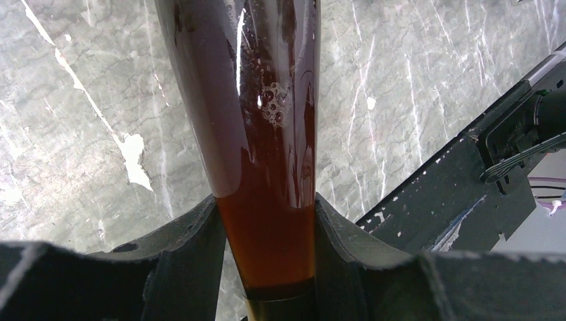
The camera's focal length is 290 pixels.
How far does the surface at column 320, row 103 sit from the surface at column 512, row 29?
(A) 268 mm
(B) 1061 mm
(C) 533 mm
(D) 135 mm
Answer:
A
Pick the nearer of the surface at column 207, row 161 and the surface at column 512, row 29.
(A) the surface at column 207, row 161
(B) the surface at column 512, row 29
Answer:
A
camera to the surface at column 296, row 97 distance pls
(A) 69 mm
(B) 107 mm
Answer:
B
